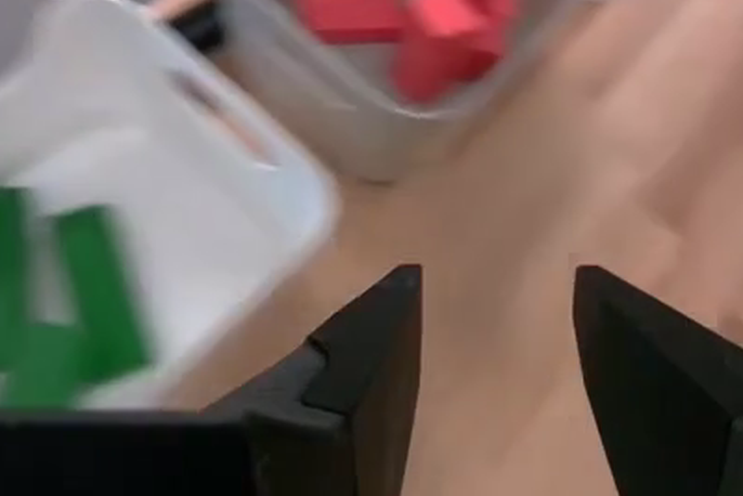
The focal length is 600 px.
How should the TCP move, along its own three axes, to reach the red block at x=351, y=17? left by 0.070 m; up by 0.031 m; forward by 0.267 m
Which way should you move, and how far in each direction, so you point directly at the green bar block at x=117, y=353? left by 0.146 m; down by 0.089 m
